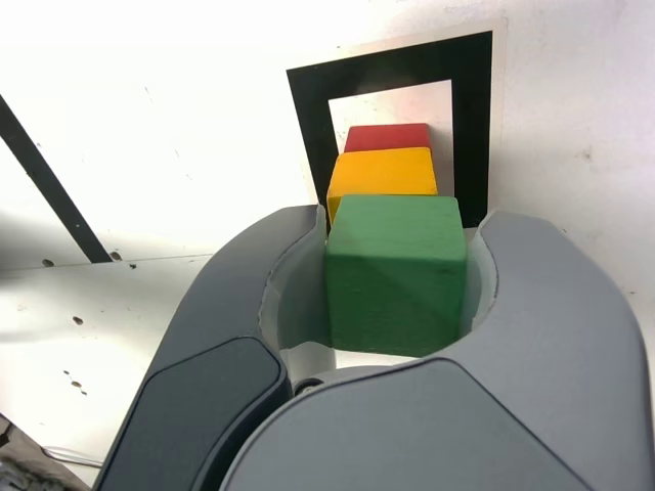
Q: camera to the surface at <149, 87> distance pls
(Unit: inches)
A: around 8.5 inches
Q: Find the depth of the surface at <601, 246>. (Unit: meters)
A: around 0.233 meters
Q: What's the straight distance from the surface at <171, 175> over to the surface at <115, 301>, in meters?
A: around 0.145 meters
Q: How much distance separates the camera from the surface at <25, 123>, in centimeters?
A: around 23.9 centimeters
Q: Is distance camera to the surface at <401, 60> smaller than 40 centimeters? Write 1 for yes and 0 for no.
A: 1
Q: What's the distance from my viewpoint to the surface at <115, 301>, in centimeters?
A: around 33.0 centimeters
